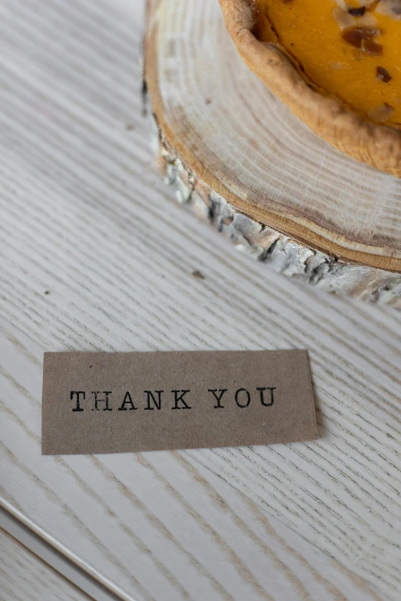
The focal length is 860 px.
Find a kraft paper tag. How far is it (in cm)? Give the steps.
Location: (173, 401)
Endpoints: (44, 405), (312, 396)
Size in the image = √((312 - 44)² + (405 - 396)²) = 268 px
Actual size ≈ 7.3 cm
Depth = focal length × actual size / size in the image = 860 × 7.3 / 268 = 23.4 cm
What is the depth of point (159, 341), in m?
0.24
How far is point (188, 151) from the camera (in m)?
0.23
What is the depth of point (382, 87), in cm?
21.3
